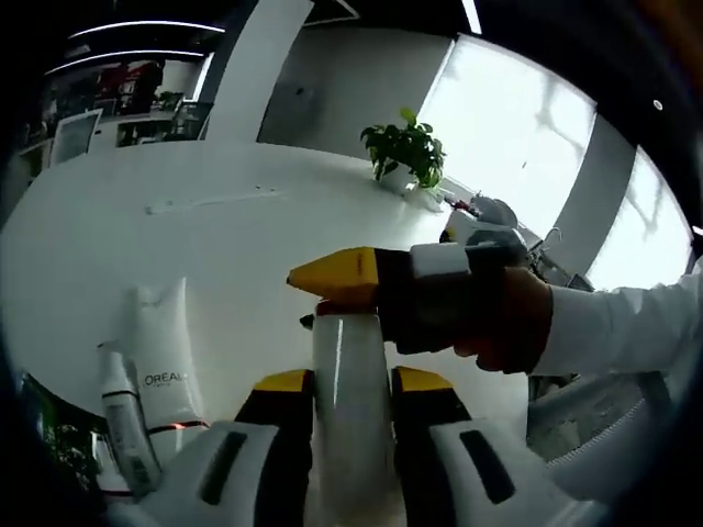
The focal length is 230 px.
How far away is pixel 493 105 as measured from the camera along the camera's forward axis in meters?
1.630

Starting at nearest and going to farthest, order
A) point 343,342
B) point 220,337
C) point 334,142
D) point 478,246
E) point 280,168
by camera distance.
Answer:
1. point 343,342
2. point 478,246
3. point 220,337
4. point 280,168
5. point 334,142

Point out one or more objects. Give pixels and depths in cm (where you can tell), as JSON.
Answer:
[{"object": "white tube", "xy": [163, 357]}, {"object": "potted plant", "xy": [406, 152], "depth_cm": 83.6}, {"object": "wide white table", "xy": [220, 220], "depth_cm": 30.0}, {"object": "slimmer pump bottle", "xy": [123, 412]}, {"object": "tall white bottle", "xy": [352, 406], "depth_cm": 8.5}]

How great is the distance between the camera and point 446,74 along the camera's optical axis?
175.0 cm

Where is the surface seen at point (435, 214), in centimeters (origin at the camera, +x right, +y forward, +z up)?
(32.2, 88.3, 19.8)

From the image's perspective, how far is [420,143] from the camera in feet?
2.708

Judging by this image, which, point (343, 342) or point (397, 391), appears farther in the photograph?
point (343, 342)

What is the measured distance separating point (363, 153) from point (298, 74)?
176.7 centimetres

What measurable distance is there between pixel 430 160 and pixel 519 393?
0.879 meters

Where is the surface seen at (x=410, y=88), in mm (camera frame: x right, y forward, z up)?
(601, 1969, 1937)

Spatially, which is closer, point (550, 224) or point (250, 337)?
point (250, 337)

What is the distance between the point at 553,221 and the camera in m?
1.630

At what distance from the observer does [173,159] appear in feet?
1.403

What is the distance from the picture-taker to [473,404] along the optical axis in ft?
0.636

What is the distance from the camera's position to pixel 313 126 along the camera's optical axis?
265.3 centimetres

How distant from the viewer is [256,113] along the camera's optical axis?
2.173 metres

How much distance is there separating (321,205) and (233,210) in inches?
7.79

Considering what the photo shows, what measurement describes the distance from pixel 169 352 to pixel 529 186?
2.553 metres
